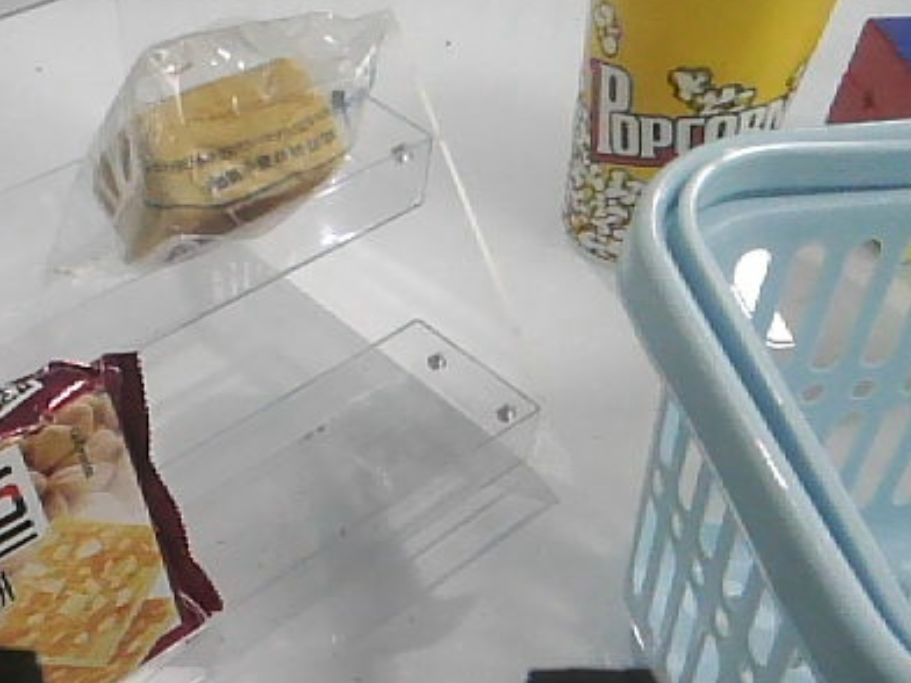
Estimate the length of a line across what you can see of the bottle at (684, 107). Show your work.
Actual size ≈ 9.4 cm
Edges: (579, 95), (782, 119)
Size in the image = sqrt((782 - 579)^2 + (119 - 95)^2) = 204 px
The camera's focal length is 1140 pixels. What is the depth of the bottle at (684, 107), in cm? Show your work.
Depth = focal length * actual size / size in the image = 1140 * 9.4 / 204 = 52.5 cm
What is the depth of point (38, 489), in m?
0.360
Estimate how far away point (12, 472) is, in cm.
35.3
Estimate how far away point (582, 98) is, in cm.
57.1
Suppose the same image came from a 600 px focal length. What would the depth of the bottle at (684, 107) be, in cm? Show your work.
Depth = focal length * actual size / size in the image = 600 * 9.4 / 204 = 27.6 cm
